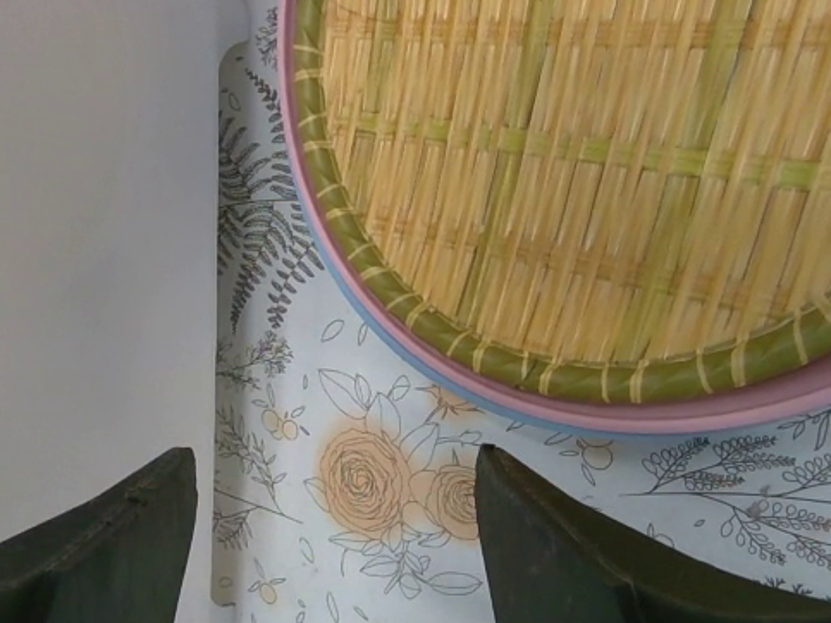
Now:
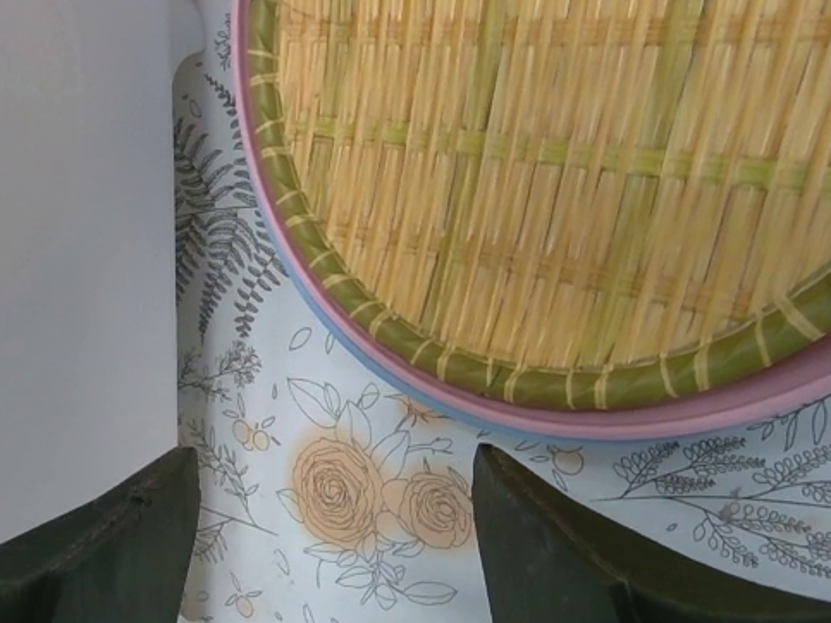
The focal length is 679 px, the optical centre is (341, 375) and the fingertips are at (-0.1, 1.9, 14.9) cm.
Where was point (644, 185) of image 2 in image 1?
[684, 184]
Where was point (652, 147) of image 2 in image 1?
[695, 147]
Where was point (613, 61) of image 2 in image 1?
[657, 62]
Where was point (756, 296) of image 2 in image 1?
[794, 295]
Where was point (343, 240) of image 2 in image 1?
[382, 233]
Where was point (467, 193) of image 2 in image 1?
[507, 189]
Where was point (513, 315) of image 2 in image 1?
[550, 310]
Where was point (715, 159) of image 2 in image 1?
[757, 161]
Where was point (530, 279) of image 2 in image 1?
[568, 275]
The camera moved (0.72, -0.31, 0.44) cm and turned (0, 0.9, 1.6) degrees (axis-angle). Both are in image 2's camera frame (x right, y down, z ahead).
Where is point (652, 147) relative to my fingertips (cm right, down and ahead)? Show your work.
In image 1: (695, 147)
Lens distortion: small
Corrected for the turn = (695, 147) rotated by (0, -0.9, -1.6) degrees = (675, 139)
Disparity in x = 675 - 652 = 23 px
Pixels from centre = 675 - 341 = 334 px
Depth = (focal length · move right - pixels from centre · move ahead) / disparity = (679 · 0.72 - 334 · 0.44) / 23 = (488.88 - 146.96) / 23 = 341.92 / 23 = 14.9 cm
Right of the camera = (x - centre x) · depth / focal length = (652 - 341) · 14.9 / 679 = 6.8 cm
Down from the camera = (y - centre y) · depth / focal length = (147 - 375) · 14.9 / 679 = -5.0 cm
From the fingertips = (right, down, depth) - fingertips = (6.8, -5.0, 14.9) - (-0.1, 1.9, 14.9) = (6.9, -6.9, 0.0) cm
If I closed now, would that point be between the fingertips? no
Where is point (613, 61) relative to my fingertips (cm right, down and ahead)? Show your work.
In image 1: (657, 62)
Lens distortion: small
Corrected for the turn = (657, 62) rotated by (0, -0.9, -1.6) degrees = (635, 56)
Disparity in x = 635 - 613 = 22 px
Pixels from centre = 635 - 341 = 294 px
Depth = (focal length · move right - pixels from centre · move ahead) / disparity = (679 · 0.72 - 294 · 0.44) / 22 = (488.88 - 129.36) / 22 = 359.52 / 22 = 16.3 cm
Right of the camera ≈ 6.7 cm
Down from the camera ≈ -7.7 cm
From the fingertips = (right, down, depth) - fingertips = (6.7, -7.7, 16.3) - (-0.1, 1.9, 14.9) = (6.8, -9.6, 1.4) cm
If I closed now, would that point be between the fingertips? no
